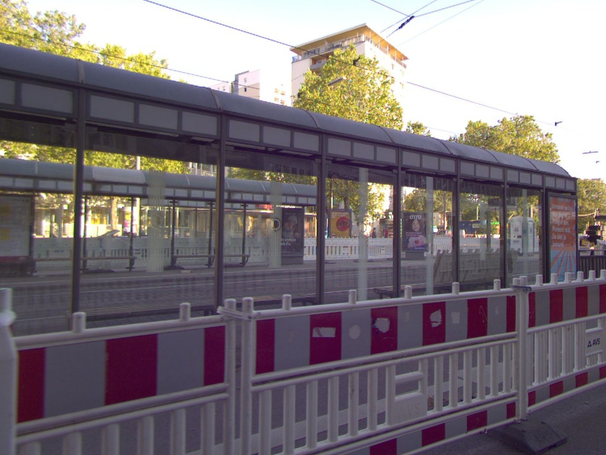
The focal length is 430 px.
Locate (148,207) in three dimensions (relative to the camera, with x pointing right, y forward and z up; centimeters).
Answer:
(-156, 436, 20)

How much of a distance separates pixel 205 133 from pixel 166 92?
557 mm

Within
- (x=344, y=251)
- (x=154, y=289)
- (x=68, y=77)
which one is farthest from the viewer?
(x=344, y=251)

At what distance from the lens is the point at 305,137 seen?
5.36 m

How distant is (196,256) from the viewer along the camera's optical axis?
15372mm

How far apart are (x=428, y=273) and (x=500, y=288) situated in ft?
6.63

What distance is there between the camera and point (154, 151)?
19.2 feet

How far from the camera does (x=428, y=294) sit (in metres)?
6.59

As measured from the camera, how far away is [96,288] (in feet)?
33.7

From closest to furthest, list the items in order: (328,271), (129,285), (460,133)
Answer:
(129,285) → (328,271) → (460,133)

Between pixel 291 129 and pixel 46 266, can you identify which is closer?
pixel 291 129

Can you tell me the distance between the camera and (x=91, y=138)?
5476 mm

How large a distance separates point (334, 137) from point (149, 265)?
9.07 ft

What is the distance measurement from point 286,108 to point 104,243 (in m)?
10.2

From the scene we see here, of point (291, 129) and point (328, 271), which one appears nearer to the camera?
point (291, 129)

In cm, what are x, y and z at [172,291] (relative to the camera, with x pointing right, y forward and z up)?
(-298, 996, -141)

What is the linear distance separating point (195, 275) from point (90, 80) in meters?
9.18

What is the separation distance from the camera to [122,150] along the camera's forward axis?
5.75 metres

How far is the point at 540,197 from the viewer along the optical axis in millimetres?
8486

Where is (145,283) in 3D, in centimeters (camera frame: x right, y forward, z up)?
(-406, 1123, -139)

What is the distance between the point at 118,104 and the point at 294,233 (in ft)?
43.5

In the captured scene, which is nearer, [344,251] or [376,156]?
[376,156]

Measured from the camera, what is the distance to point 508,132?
187 ft
